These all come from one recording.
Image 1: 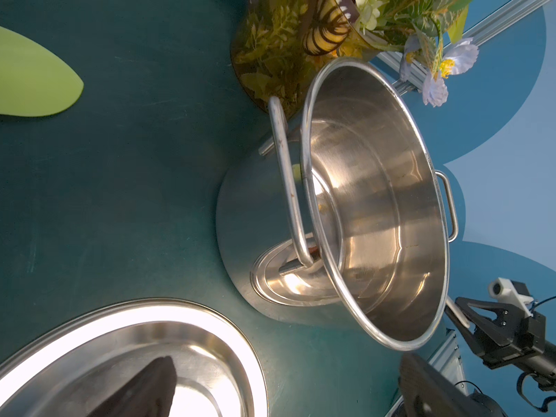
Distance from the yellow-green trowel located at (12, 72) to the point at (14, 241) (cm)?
The distance from the point at (14, 241) to the yellow-green trowel located at (12, 72) is 12.8 cm.
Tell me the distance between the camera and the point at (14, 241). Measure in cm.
The estimated depth of the point at (14, 241) from the camera is 18.8 cm.
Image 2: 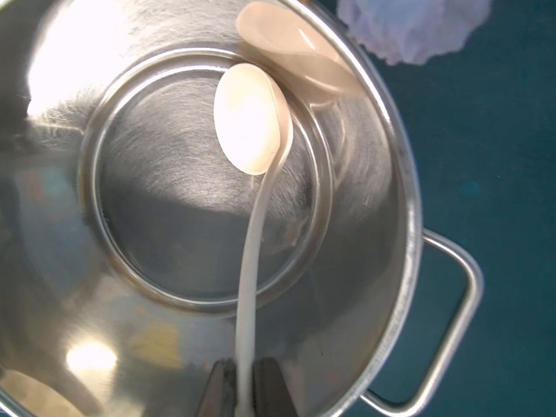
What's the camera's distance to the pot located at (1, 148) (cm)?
The pot located at (1, 148) is at a depth of 16.7 cm.
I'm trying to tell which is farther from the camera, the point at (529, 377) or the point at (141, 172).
Between the point at (141, 172) and the point at (529, 377), the one that lies farther from the camera is the point at (529, 377).
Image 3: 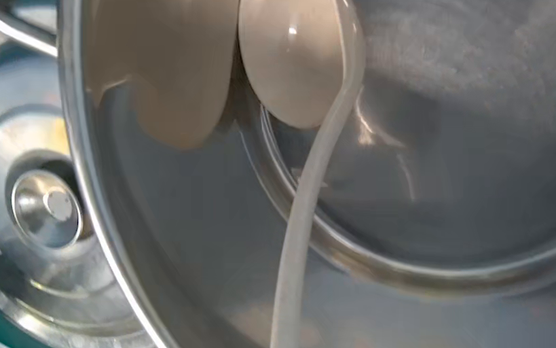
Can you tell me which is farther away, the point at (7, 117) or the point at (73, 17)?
Of the point at (7, 117) and the point at (73, 17), the camera is farther from the point at (7, 117).
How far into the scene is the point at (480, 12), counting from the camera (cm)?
From the lens, the point at (480, 12) is about 26.5 cm away.
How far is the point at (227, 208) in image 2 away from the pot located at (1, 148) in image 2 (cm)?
The straight-line distance between the point at (227, 208) in image 2 and the pot located at (1, 148) in image 2 is 19.4 cm.
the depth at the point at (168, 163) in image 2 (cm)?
The point at (168, 163) in image 2 lies at roughly 29.5 cm from the camera.
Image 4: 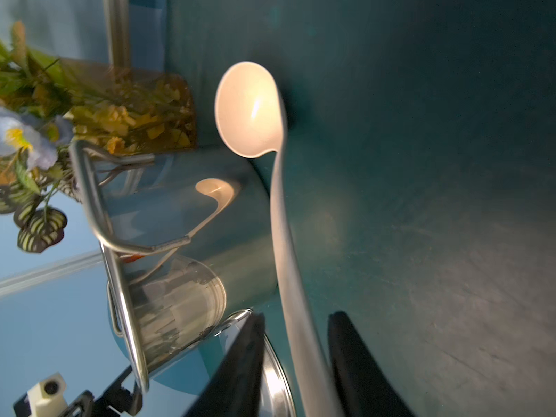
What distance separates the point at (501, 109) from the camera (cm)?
Measured from the camera, the point at (501, 109) is 11.9 cm away.
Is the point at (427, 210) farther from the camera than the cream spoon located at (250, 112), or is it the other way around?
Of the point at (427, 210) and the cream spoon located at (250, 112), the more remote from the camera is the cream spoon located at (250, 112).
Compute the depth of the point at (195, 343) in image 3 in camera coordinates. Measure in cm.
The point at (195, 343) in image 3 appears at a camera distance of 16.4 cm.
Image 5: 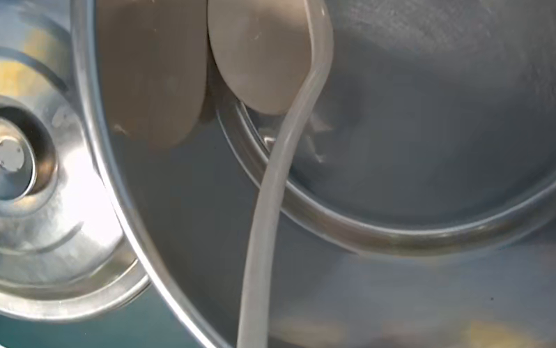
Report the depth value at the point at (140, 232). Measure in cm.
The camera's distance to the point at (140, 232) comes out to 15.0 cm.
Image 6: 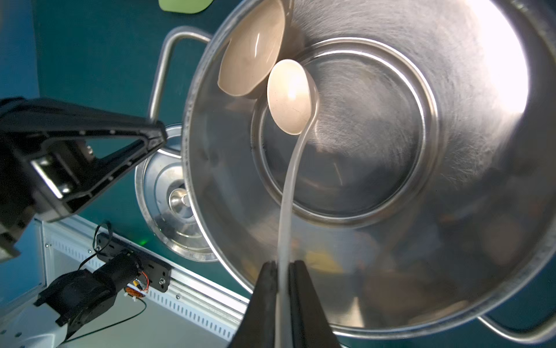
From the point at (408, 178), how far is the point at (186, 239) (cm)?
From the point at (408, 178) to the point at (186, 239) it is 41.4 cm.
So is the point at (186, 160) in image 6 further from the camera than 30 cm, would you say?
no
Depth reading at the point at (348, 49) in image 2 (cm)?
The range from the camera to the point at (348, 49) in image 2 is 13.8 cm.
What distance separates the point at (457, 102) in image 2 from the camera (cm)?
The distance between the lens and the point at (457, 102) in image 2 is 32.4 cm.
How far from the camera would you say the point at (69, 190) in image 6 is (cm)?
The point at (69, 190) in image 6 is at a depth of 13.5 cm.
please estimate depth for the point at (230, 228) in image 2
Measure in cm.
The point at (230, 228) in image 2 has a depth from the camera of 31.4 cm.
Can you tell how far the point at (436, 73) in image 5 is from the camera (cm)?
In camera coordinates, the point at (436, 73) in image 5 has a depth of 29.5 cm.
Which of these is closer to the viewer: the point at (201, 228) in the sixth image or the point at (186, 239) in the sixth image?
Between the point at (201, 228) in the sixth image and the point at (186, 239) in the sixth image, the lens is nearest to the point at (201, 228) in the sixth image.
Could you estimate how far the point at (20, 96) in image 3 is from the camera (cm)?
Looking through the camera, the point at (20, 96) in image 3 is about 33.2 cm away.
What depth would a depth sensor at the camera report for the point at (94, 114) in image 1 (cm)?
The photo places the point at (94, 114) in image 1 at a depth of 23.7 cm.
